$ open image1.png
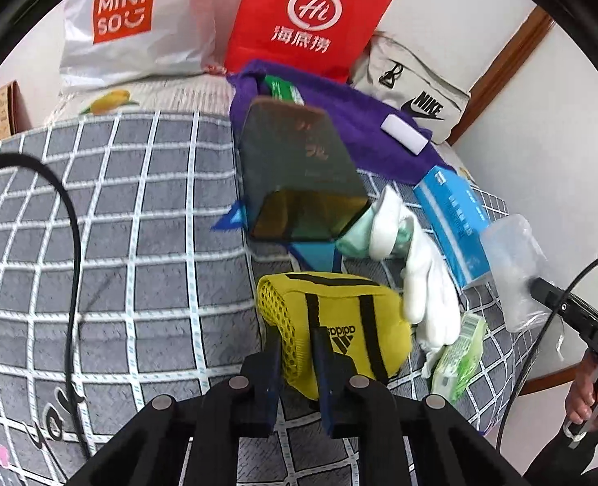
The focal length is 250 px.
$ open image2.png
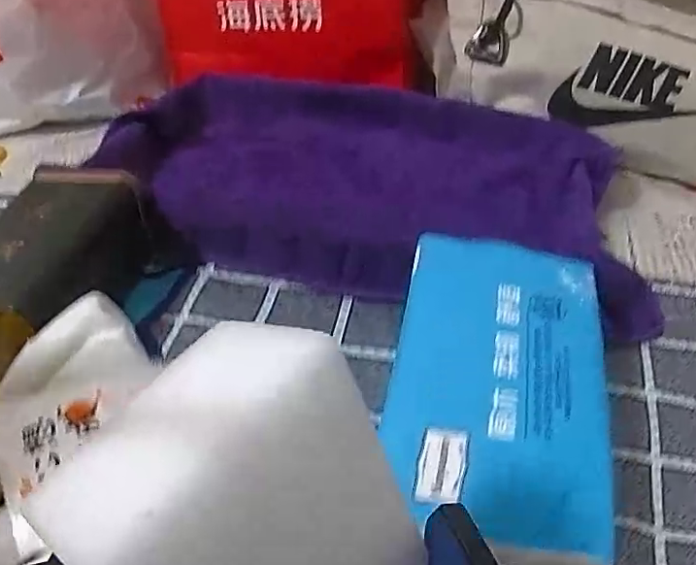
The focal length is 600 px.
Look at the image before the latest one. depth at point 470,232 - 24.5 centimeters
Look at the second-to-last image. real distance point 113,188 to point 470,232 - 36.5 centimeters
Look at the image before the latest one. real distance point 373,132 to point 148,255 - 37.0 centimeters
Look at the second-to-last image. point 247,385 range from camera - 7.0 centimeters
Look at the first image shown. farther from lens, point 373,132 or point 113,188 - point 373,132
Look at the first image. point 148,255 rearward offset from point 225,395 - 8.6 centimeters
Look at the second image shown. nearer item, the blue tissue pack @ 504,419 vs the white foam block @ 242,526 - the white foam block
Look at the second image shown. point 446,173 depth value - 42.9 centimeters
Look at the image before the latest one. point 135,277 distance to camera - 13.9 centimeters
